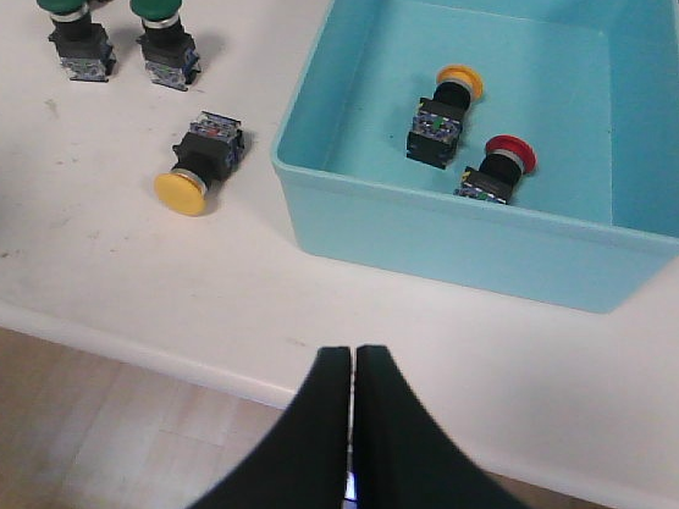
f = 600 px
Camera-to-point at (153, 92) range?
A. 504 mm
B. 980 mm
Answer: A
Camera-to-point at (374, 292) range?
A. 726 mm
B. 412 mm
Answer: B
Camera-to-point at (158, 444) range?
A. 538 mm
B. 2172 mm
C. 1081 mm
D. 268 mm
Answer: C
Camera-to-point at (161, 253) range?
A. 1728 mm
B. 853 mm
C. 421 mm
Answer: C
